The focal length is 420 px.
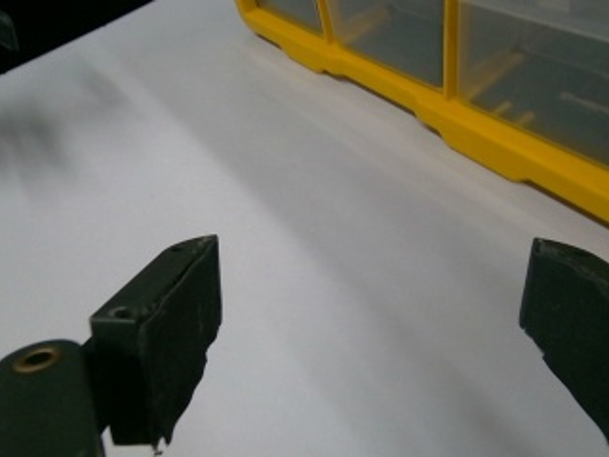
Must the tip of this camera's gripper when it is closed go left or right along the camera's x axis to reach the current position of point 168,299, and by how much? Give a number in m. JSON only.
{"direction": "left", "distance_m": 0.040}

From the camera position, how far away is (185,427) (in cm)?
19.3

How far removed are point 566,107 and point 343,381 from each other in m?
0.17

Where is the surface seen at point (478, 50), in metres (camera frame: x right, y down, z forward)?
(0.092, -0.094, 0.212)

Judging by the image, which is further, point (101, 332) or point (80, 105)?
point (80, 105)

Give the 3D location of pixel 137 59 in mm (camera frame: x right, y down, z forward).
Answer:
(-177, -180, 453)

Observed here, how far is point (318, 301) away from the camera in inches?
8.44

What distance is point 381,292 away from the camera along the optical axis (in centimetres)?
20.7

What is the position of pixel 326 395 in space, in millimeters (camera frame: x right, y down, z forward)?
(10, 74, 184)

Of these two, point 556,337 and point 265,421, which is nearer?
point 556,337

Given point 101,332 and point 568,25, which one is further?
point 568,25

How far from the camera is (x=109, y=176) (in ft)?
1.10

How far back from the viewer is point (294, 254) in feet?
0.78

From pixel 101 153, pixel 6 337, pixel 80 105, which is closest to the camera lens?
pixel 6 337

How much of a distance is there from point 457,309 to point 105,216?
0.25 meters

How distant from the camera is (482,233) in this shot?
212 millimetres

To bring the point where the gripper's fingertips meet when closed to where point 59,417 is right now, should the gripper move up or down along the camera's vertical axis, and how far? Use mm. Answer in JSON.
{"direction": "down", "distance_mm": 17}

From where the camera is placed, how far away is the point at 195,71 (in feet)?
1.33

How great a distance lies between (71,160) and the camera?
362 mm

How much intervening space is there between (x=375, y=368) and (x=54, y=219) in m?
0.26

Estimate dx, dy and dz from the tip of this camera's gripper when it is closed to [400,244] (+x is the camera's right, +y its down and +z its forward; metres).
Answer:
(0.036, 0.002, 0.110)

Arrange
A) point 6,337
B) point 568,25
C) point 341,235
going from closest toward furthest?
point 568,25
point 341,235
point 6,337

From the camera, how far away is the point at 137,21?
524mm

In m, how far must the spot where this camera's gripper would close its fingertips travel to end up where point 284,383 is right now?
0.11

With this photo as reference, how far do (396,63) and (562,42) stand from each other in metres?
0.12

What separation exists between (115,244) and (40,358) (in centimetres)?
23.3
